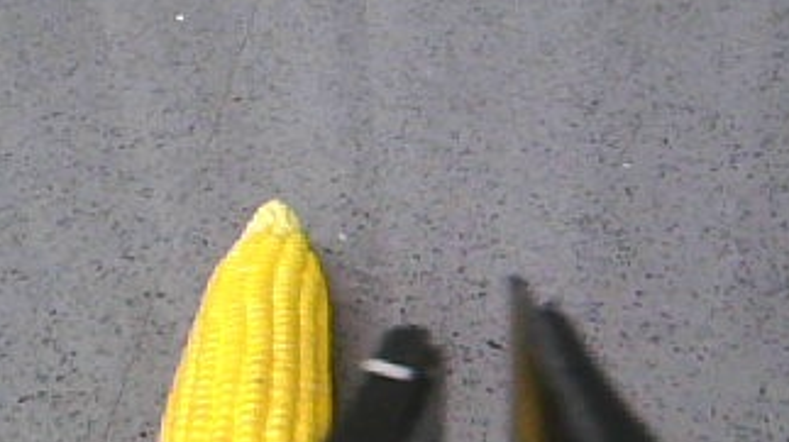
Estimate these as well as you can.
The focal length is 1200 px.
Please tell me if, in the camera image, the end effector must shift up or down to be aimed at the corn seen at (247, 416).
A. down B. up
A

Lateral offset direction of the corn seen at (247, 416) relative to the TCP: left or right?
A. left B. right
A

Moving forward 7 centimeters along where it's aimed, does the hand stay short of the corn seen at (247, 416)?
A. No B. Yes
B

